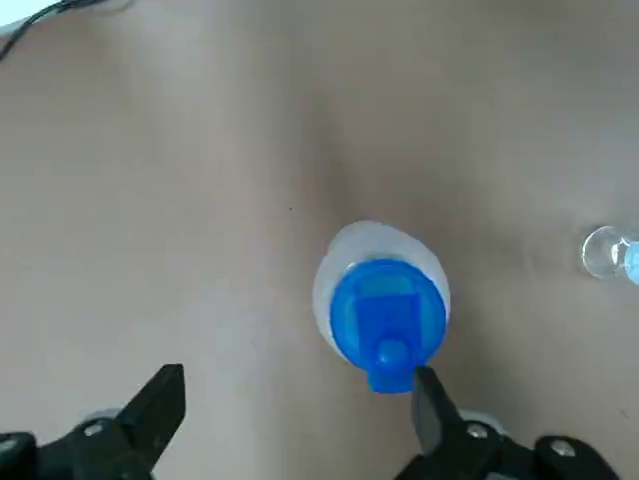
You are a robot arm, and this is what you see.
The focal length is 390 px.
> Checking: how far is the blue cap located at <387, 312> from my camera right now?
roughly 199 mm
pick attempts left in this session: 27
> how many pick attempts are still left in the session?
there are 27 pick attempts left in the session.
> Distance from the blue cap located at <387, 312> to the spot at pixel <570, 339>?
roughly 352 mm
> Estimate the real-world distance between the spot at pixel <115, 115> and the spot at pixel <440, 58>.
roughly 378 mm
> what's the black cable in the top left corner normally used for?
carrying power or data
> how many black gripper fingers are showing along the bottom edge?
two
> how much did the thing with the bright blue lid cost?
can't tell from the photo
